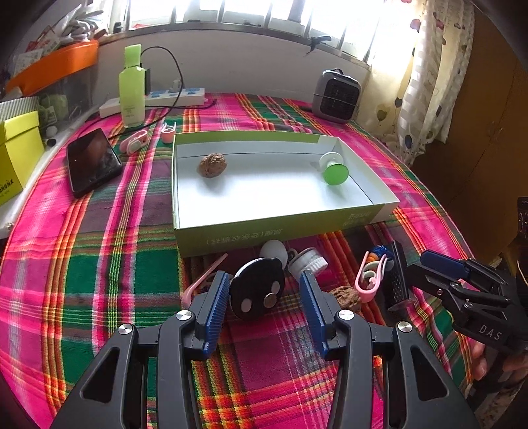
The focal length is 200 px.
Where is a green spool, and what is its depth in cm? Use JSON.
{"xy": [334, 170], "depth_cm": 23.1}
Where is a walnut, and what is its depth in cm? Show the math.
Pixel: (212, 165)
Edge pixels: (206, 155), (217, 176)
Size in the image = √((217 − 206)² + (176 − 155)²) = 24 px
Real size ≈ 2.5 cm
Distance from the camera = focal length × real size ÷ size in the image = 200 × 2.5 ÷ 24 = 20.8 cm
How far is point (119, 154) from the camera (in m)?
0.218
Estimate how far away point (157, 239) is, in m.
0.155
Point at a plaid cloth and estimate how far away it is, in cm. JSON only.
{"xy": [99, 264], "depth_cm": 12.6}
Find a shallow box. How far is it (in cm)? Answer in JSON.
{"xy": [231, 236], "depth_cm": 14.9}
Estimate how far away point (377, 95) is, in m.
0.571
